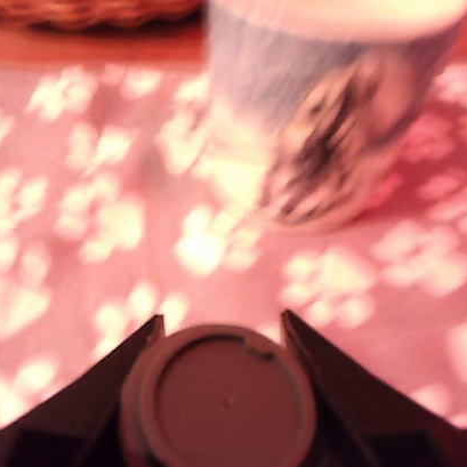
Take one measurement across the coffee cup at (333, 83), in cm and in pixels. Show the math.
True span ≈ 7.1 cm
Endpoints: (210, 83), (431, 83)
Span in the image = 431 − 210 = 221 px
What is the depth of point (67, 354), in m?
0.163
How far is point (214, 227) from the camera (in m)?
0.206
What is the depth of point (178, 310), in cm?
17.8
